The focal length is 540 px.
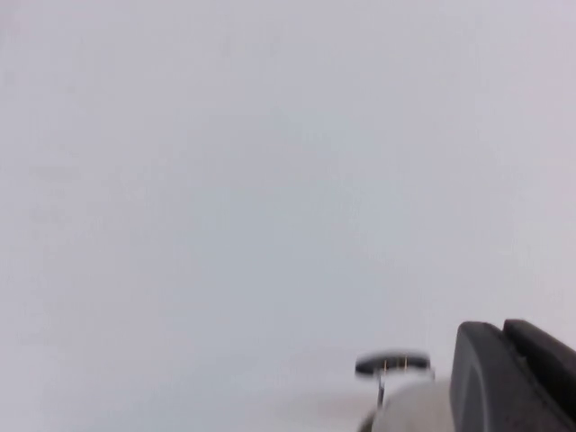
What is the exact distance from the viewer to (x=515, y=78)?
55.7 centimetres

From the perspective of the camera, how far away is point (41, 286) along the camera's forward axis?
579 mm

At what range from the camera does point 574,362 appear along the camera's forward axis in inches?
3.58

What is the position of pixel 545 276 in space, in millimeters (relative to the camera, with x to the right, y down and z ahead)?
(289, 59, 607)

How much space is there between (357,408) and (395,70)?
37.9 centimetres

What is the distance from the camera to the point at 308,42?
0.544m

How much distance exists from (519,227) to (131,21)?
453mm

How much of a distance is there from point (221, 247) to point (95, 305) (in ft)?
0.486

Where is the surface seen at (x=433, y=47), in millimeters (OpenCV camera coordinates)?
(149, -177, 548)

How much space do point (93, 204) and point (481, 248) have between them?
416 millimetres

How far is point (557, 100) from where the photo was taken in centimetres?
56.3

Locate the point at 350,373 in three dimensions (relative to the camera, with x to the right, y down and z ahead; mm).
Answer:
(75, 172, 623)

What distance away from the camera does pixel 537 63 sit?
55.3 cm

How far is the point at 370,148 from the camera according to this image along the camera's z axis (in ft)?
1.875

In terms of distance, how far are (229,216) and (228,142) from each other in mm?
77

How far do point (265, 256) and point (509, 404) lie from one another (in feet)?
1.681

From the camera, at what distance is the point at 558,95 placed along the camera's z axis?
562 mm

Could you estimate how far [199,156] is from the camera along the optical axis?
0.559 meters
